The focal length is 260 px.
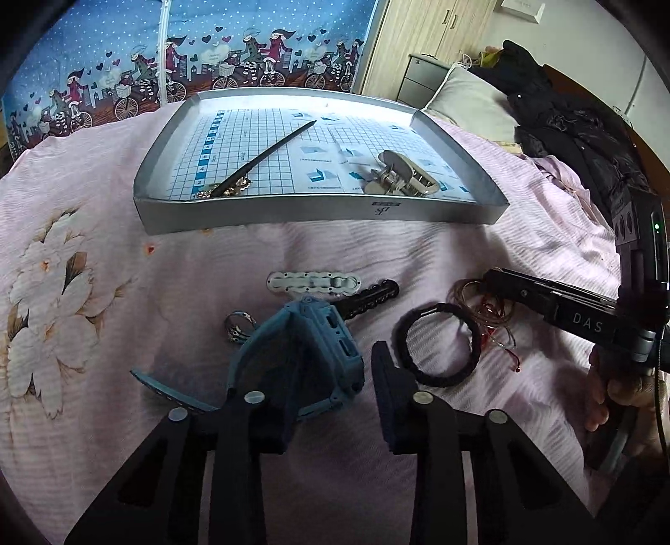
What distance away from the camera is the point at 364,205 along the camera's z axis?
180 mm

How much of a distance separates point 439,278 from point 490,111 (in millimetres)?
787

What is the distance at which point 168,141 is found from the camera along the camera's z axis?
0.612ft

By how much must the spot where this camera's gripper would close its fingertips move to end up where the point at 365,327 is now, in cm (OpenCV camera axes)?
(1.7, -0.9, 1.5)

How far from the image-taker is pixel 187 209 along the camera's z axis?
141 millimetres

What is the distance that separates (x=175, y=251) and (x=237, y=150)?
0.130m

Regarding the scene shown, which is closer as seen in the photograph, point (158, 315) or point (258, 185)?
point (158, 315)

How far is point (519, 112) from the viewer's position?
52.5cm

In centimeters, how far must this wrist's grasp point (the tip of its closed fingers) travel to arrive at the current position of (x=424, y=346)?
5.3

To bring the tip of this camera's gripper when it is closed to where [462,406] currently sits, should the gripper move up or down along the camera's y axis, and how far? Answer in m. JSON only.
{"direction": "down", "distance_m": 0.034}

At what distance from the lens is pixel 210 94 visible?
24.8cm

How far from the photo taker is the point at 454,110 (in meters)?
0.608

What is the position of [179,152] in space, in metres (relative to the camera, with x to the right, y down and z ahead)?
(-0.162, -0.133, 0.204)

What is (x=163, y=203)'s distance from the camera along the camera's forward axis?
131 mm

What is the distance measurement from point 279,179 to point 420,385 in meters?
0.189

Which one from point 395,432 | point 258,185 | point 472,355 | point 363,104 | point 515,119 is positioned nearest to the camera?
point 395,432

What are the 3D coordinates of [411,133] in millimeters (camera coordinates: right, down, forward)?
(115, -231, 338)

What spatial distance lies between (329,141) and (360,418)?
0.271 m

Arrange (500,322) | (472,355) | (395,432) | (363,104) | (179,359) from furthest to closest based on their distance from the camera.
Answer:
(363,104) → (500,322) → (472,355) → (179,359) → (395,432)

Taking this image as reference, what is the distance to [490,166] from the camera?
13.45 inches

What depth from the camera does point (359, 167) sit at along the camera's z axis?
24.1 centimetres

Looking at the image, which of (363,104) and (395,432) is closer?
(395,432)

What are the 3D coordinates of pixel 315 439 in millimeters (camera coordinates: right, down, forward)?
(-10, 72, 102)

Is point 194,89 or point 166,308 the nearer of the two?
point 166,308

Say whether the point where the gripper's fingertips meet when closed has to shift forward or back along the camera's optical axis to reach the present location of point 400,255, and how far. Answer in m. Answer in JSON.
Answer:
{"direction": "forward", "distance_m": 0.053}

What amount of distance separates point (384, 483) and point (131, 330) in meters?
0.151

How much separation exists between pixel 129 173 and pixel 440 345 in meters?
0.292
